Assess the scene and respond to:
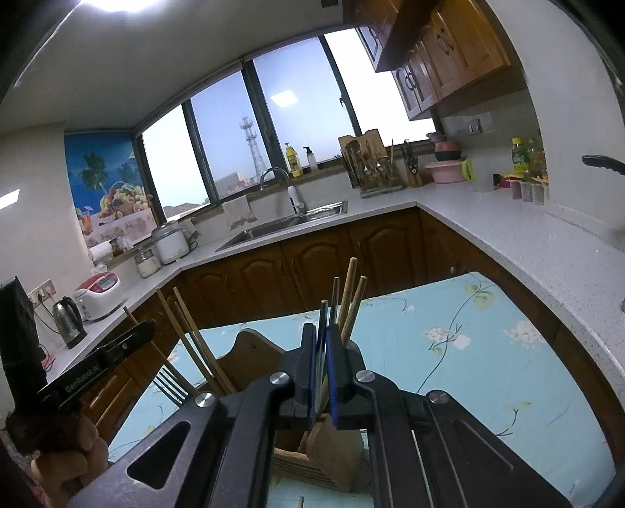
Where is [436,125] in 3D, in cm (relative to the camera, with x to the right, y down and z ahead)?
(90.8, -108.6, 143.1)

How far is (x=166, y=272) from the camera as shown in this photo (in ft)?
4.53

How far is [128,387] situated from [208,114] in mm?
2096

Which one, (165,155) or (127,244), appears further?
(165,155)

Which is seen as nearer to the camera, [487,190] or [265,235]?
[487,190]

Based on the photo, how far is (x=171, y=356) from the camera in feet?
1.68

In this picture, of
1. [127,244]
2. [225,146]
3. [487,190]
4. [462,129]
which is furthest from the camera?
[225,146]

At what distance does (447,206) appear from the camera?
2.668 ft

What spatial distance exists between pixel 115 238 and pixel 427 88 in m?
2.33

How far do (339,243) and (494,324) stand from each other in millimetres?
921

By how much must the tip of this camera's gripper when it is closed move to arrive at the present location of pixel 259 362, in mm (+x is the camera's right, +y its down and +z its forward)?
(-53, 48, 71)

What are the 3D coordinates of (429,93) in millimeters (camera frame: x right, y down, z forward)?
(589, -923, 915)

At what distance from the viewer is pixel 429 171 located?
1352 mm

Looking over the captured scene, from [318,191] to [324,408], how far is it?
62.66 inches

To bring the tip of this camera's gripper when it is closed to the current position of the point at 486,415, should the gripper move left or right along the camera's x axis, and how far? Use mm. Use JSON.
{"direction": "right", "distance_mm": 197}

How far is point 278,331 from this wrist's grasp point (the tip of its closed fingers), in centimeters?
39.4

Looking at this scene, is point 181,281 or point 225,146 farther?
point 225,146

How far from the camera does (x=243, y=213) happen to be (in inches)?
68.15

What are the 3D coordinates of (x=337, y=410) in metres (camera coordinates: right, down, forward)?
(0.006, 0.044, 0.065)

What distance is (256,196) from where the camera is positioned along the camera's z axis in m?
1.69

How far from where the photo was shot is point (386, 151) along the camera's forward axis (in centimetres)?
135.0

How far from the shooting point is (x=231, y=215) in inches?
68.71

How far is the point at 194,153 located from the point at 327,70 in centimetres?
133.1

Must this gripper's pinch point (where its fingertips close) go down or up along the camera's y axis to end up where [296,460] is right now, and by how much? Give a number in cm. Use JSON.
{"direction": "down", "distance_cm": 10.9}

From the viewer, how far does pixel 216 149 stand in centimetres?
175.3

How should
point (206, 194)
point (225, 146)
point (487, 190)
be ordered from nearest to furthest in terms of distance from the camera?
point (487, 190)
point (225, 146)
point (206, 194)

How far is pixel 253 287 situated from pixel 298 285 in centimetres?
26.7
